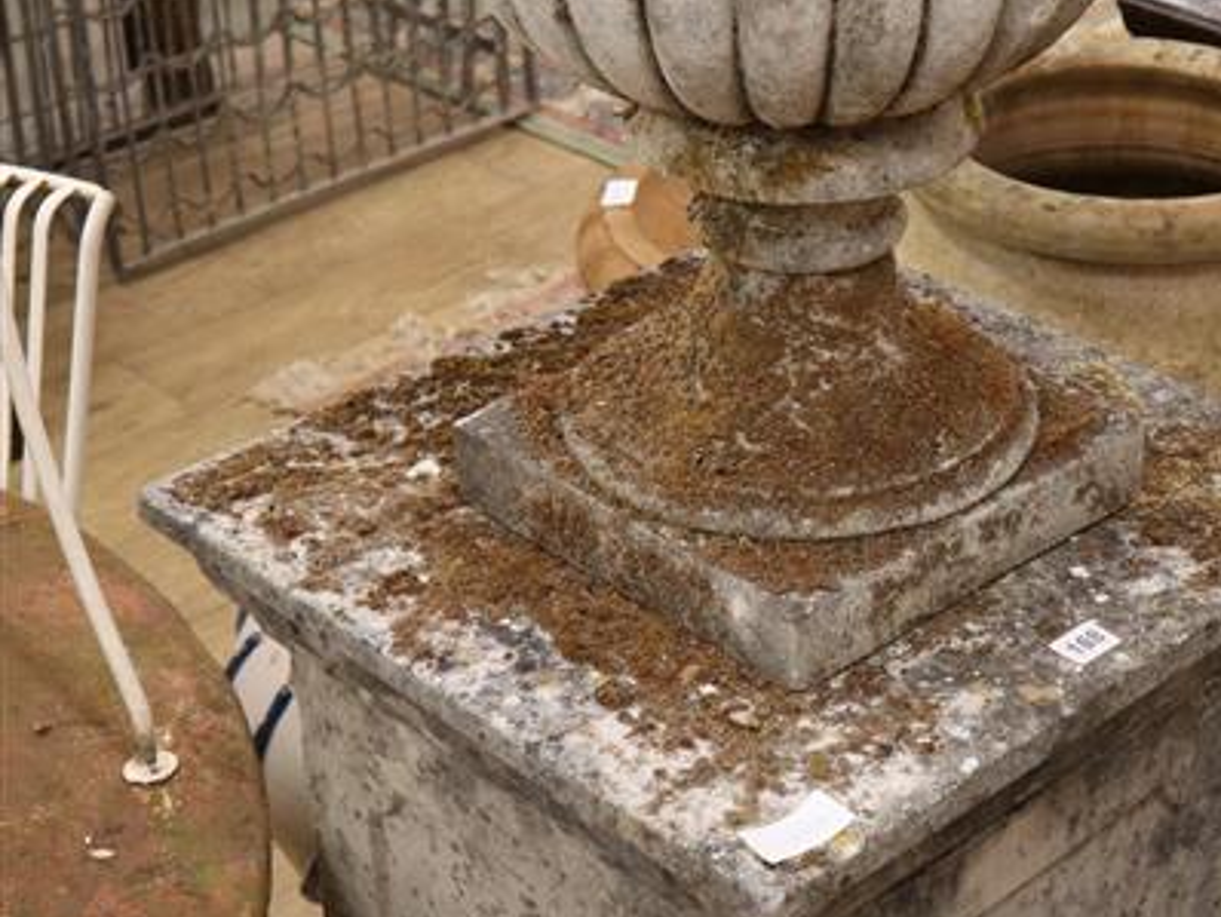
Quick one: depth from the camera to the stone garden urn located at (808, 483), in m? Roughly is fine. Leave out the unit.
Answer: 1.9
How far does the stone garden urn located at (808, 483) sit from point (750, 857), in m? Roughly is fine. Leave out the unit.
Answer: 0.2
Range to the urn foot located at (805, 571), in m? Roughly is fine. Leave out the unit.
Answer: 1.9
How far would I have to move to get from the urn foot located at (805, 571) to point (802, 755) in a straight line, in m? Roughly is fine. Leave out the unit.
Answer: 0.1
